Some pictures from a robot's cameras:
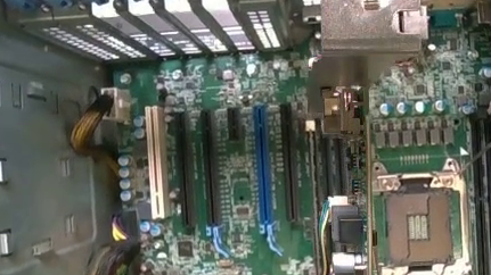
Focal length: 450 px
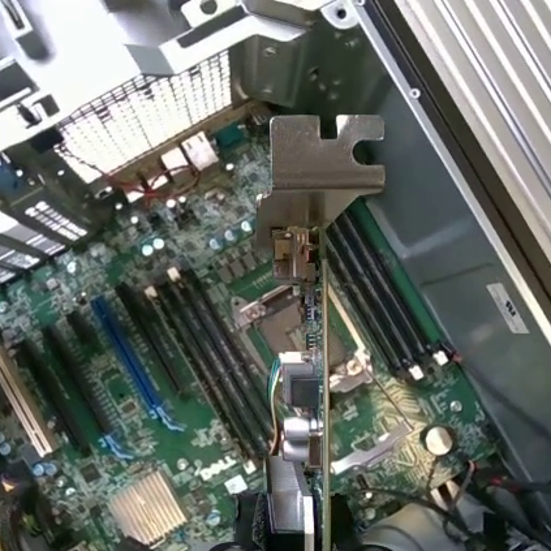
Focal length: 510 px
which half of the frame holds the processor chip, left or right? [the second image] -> Left
